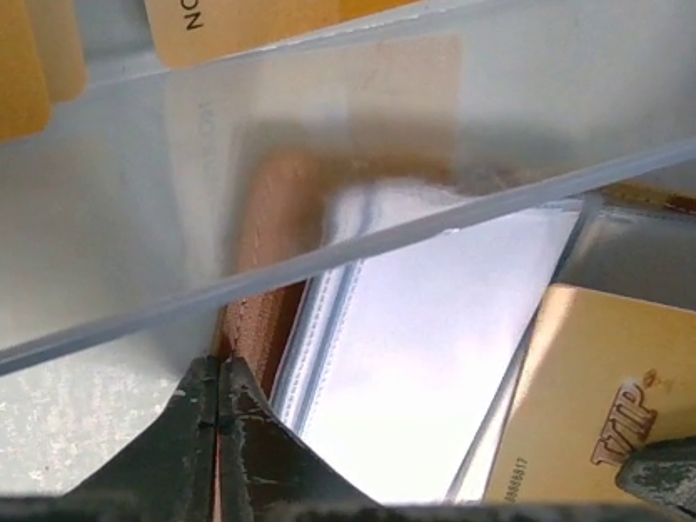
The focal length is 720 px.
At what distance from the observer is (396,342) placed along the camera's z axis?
6.10 inches

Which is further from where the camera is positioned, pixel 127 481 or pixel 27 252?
pixel 27 252

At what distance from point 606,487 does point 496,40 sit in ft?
0.383

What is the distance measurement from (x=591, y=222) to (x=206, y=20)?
91mm

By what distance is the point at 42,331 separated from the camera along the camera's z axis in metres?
0.122

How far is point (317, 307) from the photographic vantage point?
0.141m

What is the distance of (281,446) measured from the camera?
9.5 centimetres

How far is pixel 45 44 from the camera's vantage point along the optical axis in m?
0.085

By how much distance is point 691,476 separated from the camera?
7.06 inches

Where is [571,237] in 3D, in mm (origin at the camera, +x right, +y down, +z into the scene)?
(45, -5, 157)

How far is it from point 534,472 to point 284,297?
0.089 m

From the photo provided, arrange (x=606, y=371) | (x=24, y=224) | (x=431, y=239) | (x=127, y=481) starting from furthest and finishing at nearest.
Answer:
(x=606, y=371) > (x=431, y=239) > (x=24, y=224) > (x=127, y=481)

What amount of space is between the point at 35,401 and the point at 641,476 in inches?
5.63

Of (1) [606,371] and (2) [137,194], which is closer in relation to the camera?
(2) [137,194]

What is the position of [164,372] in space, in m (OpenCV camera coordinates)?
(-0.037, 0.023, 0.142)

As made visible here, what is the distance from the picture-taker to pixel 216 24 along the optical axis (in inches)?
4.19

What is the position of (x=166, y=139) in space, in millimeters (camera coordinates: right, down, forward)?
(-29, -20, 113)

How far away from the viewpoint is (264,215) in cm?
12.6

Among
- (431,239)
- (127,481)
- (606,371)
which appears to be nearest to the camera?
(127,481)

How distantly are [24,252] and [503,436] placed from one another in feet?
0.401

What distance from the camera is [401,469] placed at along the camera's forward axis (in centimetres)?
18.0

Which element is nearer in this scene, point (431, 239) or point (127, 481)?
point (127, 481)

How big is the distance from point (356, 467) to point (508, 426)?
0.038m
